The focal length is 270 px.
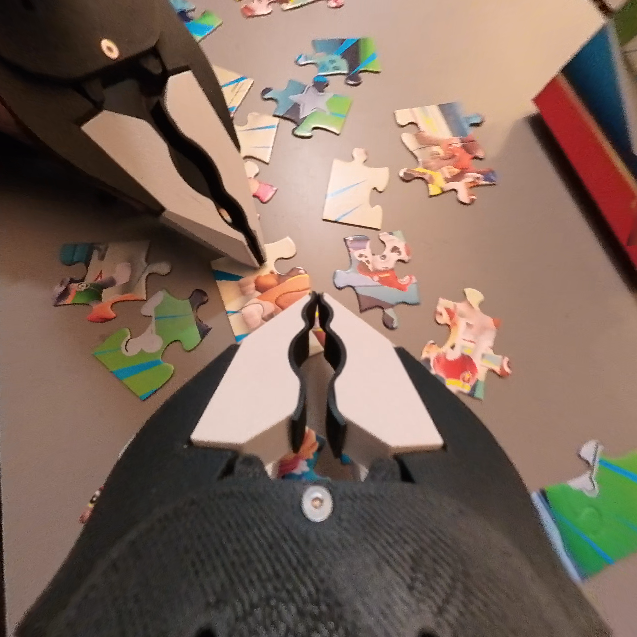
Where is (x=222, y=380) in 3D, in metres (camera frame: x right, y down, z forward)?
(-0.029, 0.019, 0.081)

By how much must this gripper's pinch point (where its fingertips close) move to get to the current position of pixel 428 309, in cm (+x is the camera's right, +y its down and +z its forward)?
(7.6, 0.8, 3.3)

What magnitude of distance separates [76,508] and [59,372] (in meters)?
0.078

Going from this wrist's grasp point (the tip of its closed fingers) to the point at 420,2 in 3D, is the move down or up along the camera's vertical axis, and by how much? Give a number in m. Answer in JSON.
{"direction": "up", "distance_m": 0.305}

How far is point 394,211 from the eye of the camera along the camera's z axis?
8.09 inches

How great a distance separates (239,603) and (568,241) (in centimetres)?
28.0

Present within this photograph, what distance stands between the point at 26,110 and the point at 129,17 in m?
0.059

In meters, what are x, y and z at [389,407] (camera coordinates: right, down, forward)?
(0.019, 0.024, 0.073)

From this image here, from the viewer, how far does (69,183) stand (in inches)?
7.77

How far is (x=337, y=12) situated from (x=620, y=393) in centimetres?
40.1

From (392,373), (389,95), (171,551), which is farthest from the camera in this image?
(389,95)

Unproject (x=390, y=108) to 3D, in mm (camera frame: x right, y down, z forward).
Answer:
(63, -183, 233)

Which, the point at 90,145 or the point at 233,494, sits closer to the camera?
the point at 233,494

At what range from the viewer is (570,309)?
19.0 cm

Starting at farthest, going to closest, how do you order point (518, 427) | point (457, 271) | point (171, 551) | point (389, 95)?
point (389, 95) → point (457, 271) → point (518, 427) → point (171, 551)

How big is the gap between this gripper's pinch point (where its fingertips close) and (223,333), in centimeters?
7.0

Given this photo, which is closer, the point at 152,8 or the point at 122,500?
the point at 122,500

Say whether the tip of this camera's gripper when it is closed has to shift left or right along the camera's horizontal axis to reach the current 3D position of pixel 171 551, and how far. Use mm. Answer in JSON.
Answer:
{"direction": "left", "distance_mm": 24}

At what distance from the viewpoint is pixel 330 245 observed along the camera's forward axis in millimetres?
195

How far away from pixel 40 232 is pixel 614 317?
0.408 metres

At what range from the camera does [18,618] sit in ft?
0.432

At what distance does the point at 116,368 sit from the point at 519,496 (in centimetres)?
19.9

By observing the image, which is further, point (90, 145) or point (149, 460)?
point (90, 145)

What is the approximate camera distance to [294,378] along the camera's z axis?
0.082 meters

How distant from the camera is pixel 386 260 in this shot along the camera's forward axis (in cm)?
19.3

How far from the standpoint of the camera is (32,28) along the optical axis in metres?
0.095

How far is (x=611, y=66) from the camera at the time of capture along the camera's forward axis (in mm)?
183
